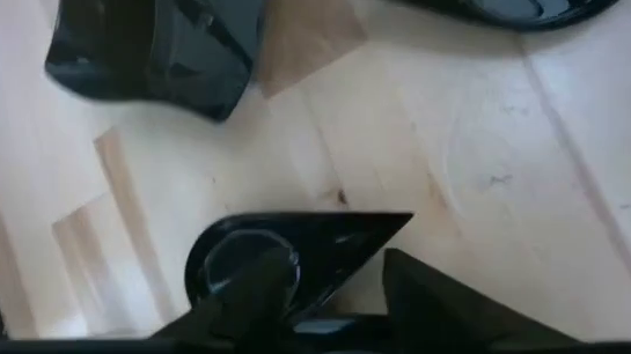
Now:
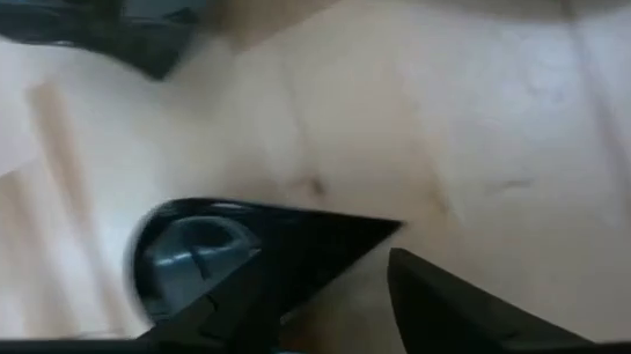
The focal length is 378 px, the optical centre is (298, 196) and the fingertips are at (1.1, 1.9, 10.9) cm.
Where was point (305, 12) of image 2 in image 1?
[321, 63]
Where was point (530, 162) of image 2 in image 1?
[508, 162]
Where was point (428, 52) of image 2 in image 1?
[420, 85]
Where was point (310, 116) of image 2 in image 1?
[332, 140]
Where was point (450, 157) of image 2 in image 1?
[444, 164]
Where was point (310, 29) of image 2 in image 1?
[327, 76]
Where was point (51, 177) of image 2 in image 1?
[116, 208]
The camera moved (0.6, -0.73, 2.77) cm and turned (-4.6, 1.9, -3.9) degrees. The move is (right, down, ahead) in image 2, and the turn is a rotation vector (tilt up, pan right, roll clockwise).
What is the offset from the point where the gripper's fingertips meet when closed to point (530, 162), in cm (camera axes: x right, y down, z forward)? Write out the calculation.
Same point in image 1: (508, 162)
Lens distortion: small
Corrected for the turn = (508, 162) rotated by (4.6, -1.9, 3.9) degrees = (496, 146)
Parallax in x = 496 - 530 = -34 px
Pixels from centre = 496 - 298 = 198 px
Depth = (focal length × move right - pixels from centre × move ahead) / parallax = (378 × 0.6 - 198 × 2.77) / (-34) = (226.8 - 548.46) / (-34) = -321.66 / (-34) = 9.5 cm
Right of the camera = (x - centre x) × depth / focal length = (530 - 298) × 9.5 / 378 = 5.8 cm
Down from the camera = (y - centre y) × depth / focal length = (162 - 196) × 9.5 / 378 = -0.9 cm
From the fingertips = (right, down, depth) - fingertips = (5.8, -0.9, 9.5) - (1.1, 1.9, 10.9) = (4.7, -2.8, -1.4) cm
Between the fingers? no
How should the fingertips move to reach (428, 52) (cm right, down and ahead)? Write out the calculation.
Same point in image 1: (420, 85)
Lens distortion: small
Corrected for the turn = (420, 85) rotated by (4.6, -1.9, 3.9) degrees = (418, 61)
Parallax in x = 418 - 428 = -10 px
Pixels from centre = 418 - 298 = 120 px
Depth = (focal length × move right - pixels from centre × move ahead) / parallax = (378 × 0.6 - 120 × 2.77) / (-10) = (226.8 - 332.4) / (-10) = -105.6 / (-10) = 10.6 cm
Right of the camera = (x - centre x) × depth / focal length = (428 - 298) × 10.6 / 378 = 3.6 cm
Down from the camera = (y - centre y) × depth / focal length = (52 - 196) × 10.6 / 378 = -4.0 cm
From the fingertips = (right, down, depth) - fingertips = (3.6, -4.0, 10.6) - (1.1, 1.9, 10.9) = (2.5, -5.9, -0.3) cm
Between the fingers? no
